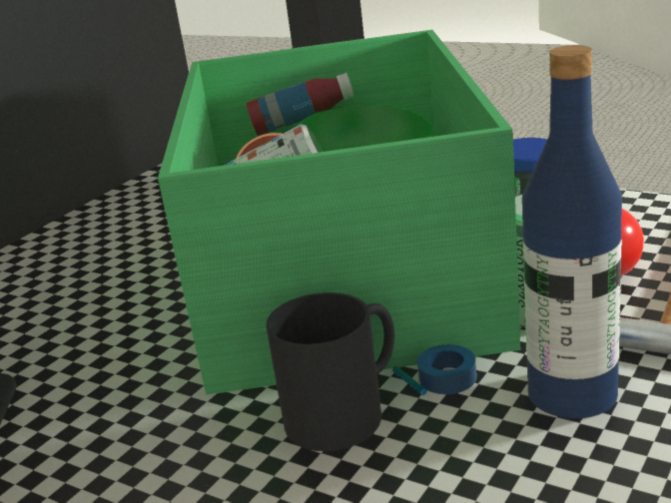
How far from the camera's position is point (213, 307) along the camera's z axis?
0.81 m

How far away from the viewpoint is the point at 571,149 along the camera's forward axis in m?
0.67

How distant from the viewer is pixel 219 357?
0.83m

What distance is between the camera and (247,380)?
2.777ft

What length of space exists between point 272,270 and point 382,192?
0.397 ft

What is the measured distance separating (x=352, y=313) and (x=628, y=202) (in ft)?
1.64

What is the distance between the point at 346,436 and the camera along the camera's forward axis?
2.457ft

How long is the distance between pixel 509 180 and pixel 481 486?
0.26 metres

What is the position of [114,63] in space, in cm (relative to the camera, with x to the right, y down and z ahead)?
(-32.9, -28.0, 134.4)

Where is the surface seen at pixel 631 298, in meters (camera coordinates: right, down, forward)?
(0.300, 0.048, 0.912)

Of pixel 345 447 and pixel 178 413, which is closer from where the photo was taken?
pixel 345 447

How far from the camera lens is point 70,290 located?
42.61 inches

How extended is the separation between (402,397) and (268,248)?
0.592 ft

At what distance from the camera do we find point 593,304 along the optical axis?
2.312ft

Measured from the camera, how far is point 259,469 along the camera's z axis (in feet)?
2.44

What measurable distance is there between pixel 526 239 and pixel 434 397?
0.584 ft

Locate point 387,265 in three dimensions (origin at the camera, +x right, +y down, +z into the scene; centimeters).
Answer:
(4.7, 1.3, 80.5)

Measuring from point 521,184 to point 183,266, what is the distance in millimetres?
379

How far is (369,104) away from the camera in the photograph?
1.14 meters
